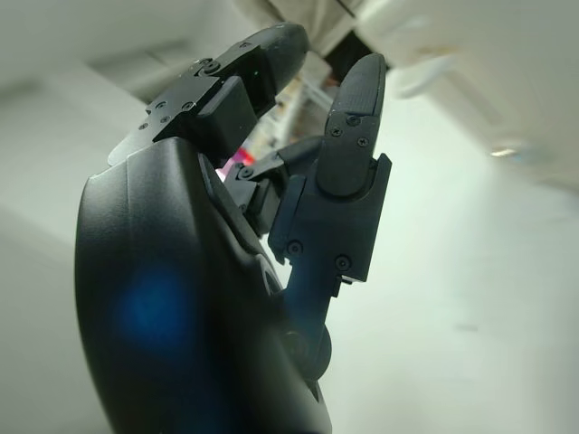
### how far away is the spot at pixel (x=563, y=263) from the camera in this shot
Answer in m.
It's roughly 0.139 metres from the lens.

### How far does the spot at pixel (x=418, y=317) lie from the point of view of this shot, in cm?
20.4 centimetres.

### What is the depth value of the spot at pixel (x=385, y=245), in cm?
Depth: 28.8 centimetres.

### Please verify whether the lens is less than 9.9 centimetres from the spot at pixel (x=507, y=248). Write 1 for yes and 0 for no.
0

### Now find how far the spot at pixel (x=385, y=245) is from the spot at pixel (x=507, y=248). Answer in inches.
Close to 4.8 inches.

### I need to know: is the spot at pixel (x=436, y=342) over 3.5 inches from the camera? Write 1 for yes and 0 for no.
1

